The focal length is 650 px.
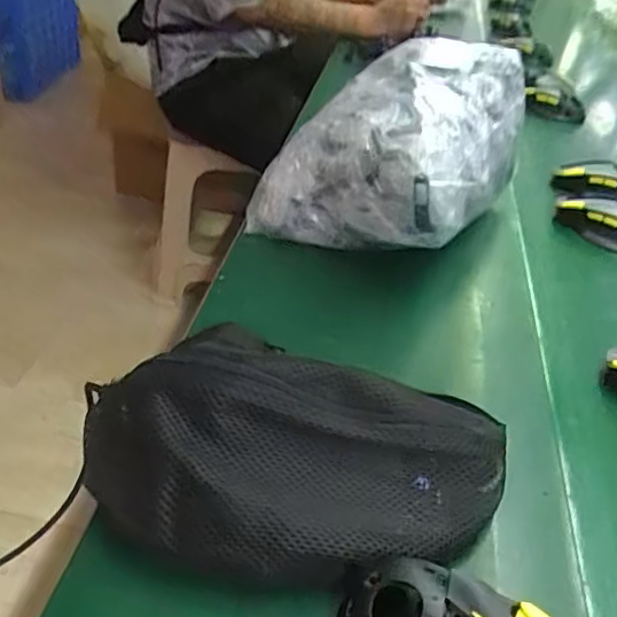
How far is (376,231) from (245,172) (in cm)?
86.8

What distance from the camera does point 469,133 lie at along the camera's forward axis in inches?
24.02

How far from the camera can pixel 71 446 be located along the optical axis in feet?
4.183

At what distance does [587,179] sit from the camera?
79.6cm

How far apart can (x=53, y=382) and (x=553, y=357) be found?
117.3cm

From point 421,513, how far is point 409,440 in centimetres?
4.3

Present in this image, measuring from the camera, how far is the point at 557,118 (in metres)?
1.002

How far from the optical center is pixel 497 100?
638mm

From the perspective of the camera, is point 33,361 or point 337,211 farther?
point 33,361

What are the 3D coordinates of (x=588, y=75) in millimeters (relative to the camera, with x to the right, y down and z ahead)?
(876, -729, 2019)

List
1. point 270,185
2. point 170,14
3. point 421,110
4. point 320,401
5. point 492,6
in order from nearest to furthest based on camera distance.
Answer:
point 320,401, point 421,110, point 270,185, point 170,14, point 492,6

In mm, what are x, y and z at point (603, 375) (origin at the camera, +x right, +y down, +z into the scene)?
(252, 57, 552)

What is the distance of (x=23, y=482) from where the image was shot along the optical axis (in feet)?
3.970

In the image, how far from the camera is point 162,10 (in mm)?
1208

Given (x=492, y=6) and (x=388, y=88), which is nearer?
(x=388, y=88)

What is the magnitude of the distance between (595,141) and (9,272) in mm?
1406

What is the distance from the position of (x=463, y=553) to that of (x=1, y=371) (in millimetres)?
1287

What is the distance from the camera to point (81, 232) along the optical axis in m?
1.833

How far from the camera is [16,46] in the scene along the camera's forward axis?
2.465 metres

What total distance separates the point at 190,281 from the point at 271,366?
127.5 cm

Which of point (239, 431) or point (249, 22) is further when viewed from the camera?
point (249, 22)

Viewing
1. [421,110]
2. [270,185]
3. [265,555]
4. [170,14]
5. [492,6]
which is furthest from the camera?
[492,6]

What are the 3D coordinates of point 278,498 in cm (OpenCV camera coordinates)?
(-1.7, 10.9, 37.0)
